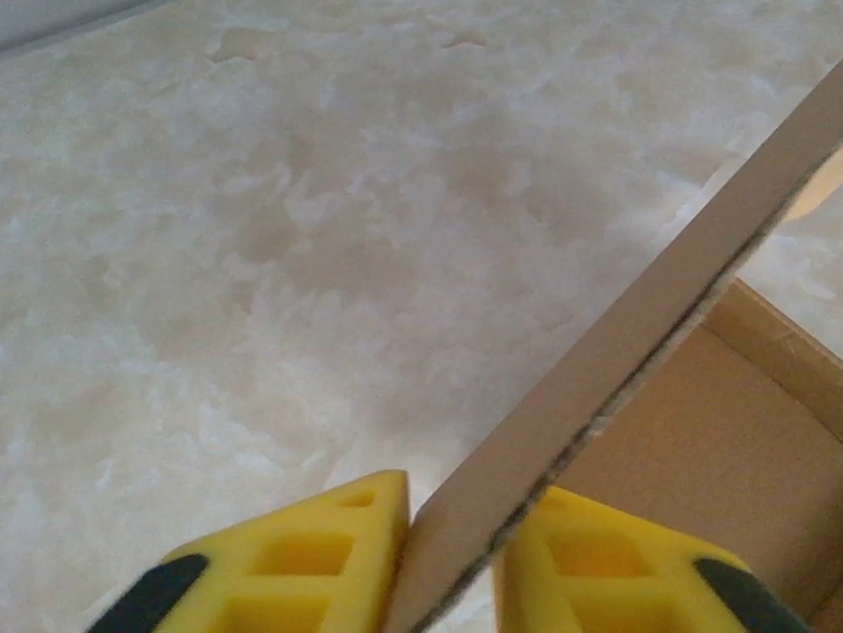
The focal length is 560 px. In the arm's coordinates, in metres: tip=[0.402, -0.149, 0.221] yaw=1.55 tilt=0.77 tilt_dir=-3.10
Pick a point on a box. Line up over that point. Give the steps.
Box: at (744, 440)
Spot straight below the gripper: (450, 500)
Offset right in the picture ~ 0.137 m
Offset up in the picture ~ 0.022 m
Picture right, in the arm's axes = (cos(yaw), sin(yaw)) = (cos(1.55), sin(1.55)) = (0.021, 1.000)
Picture up, in the arm's axes = (-sin(yaw), cos(yaw)) = (-1.000, 0.021)
Move = offset right * picture right + offset up * picture up = 0.137 * (0.021, 1.000) + 0.022 * (-1.000, 0.021) = (-0.019, 0.137) m
New position = tip + move = (0.402, -0.149) + (-0.019, 0.137) = (0.383, -0.012) m
Length of the move = sqrt((-0.019)**2 + 0.137**2) = 0.138 m
Lined up to begin with (within 0.02 m)? 0.138 >= 0.02, so no
